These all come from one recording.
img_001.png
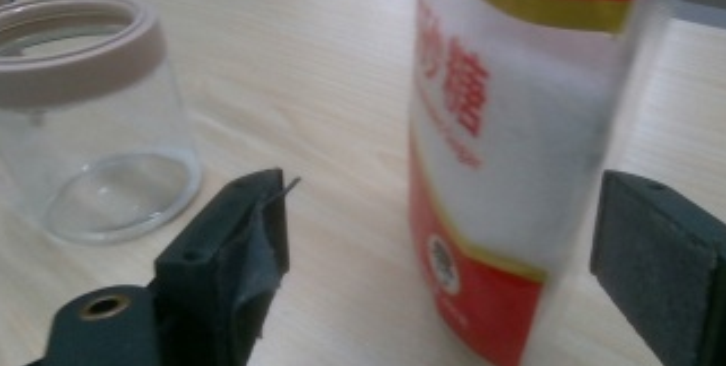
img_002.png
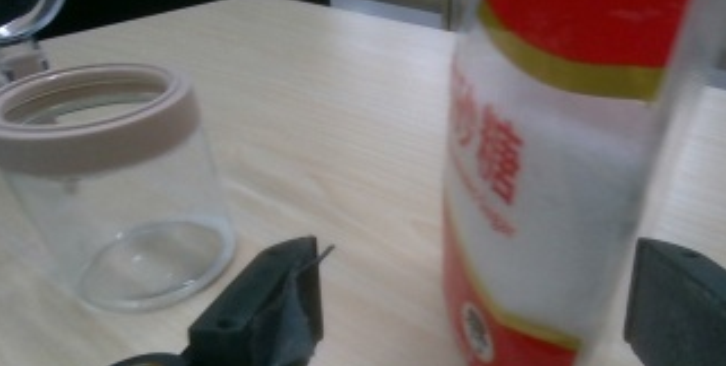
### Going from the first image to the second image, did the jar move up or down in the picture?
Down.

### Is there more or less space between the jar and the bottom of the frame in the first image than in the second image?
More.

